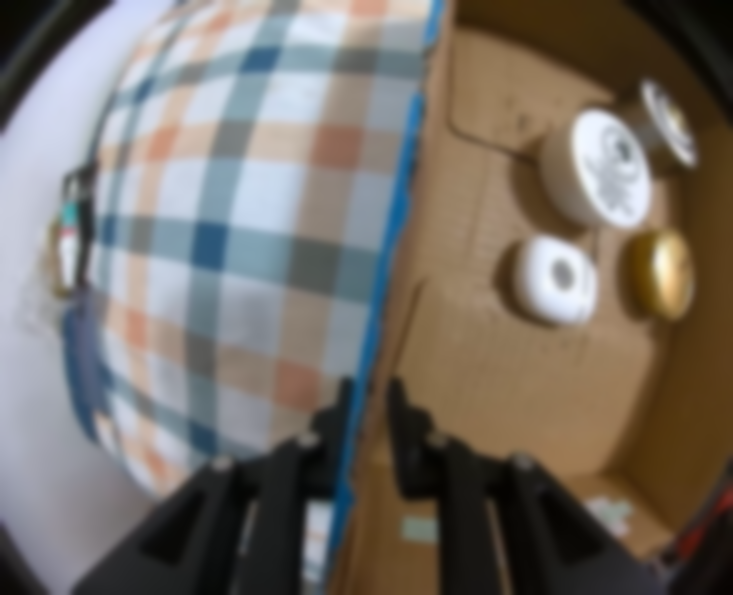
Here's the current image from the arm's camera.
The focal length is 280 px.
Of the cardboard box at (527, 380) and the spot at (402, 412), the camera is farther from the cardboard box at (527, 380).
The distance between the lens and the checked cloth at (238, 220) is 15 centimeters.
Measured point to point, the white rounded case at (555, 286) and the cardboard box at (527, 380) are 6 centimeters apart.
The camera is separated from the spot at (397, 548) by 10 centimeters.
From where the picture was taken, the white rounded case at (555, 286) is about 12 centimeters away.
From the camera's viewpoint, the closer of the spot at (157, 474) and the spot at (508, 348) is the spot at (508, 348).
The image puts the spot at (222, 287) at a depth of 16 centimeters.
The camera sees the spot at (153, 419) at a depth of 19 centimeters.
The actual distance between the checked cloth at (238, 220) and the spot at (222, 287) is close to 4 centimeters.
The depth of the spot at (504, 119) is 13 centimeters.
